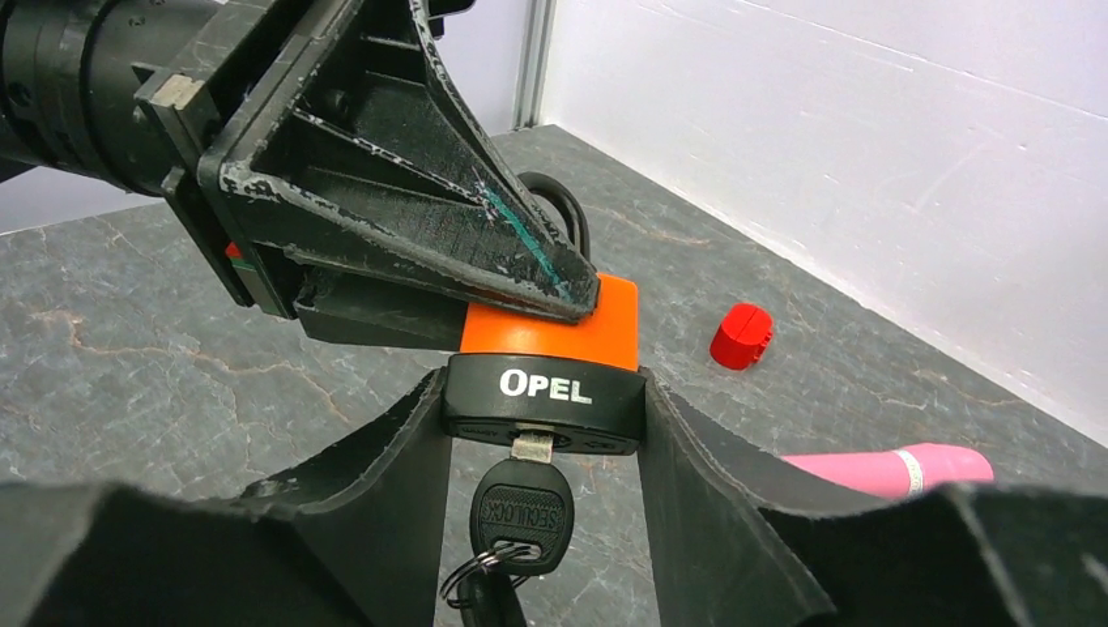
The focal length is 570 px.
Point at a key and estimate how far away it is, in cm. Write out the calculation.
Pixel: (520, 510)
Edges: (522, 434), (522, 575)
Size in the image = 575 − 434 = 141 px
True size ≈ 3.0 cm
Distance from the camera = focal length × true size ÷ size in the image = 570 × 3.0 ÷ 141 = 12.1 cm
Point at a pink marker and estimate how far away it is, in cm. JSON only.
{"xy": [898, 473], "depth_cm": 39.2}
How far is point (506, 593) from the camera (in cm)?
12.3
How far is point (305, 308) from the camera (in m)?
0.15
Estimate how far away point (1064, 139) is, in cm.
47.0
